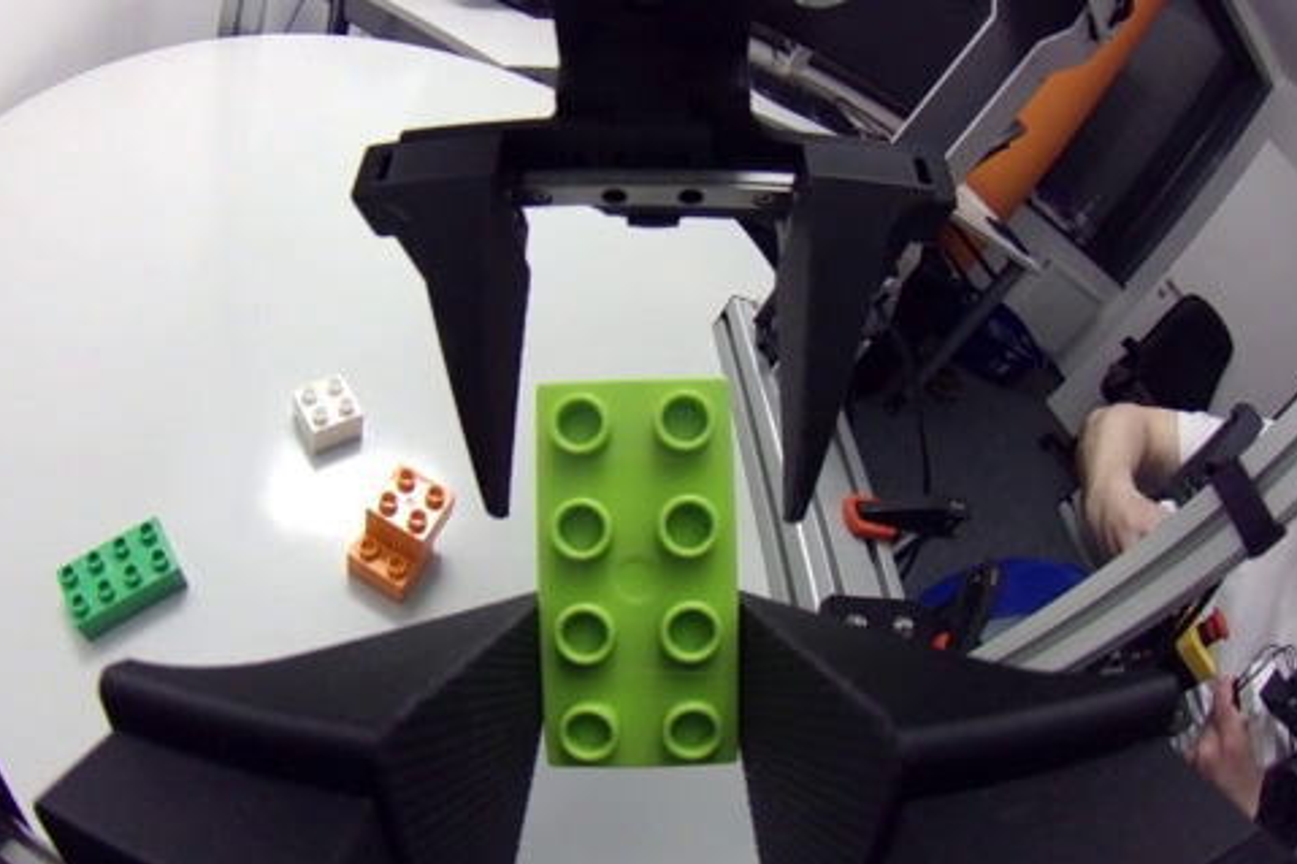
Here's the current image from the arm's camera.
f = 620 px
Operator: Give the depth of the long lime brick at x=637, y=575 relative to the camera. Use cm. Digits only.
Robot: 9.5
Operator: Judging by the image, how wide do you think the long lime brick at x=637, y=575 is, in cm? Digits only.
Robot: 3.1
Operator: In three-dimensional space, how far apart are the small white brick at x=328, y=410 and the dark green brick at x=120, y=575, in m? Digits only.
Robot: 0.144
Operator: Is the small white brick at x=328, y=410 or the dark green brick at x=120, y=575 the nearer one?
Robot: dark green brick
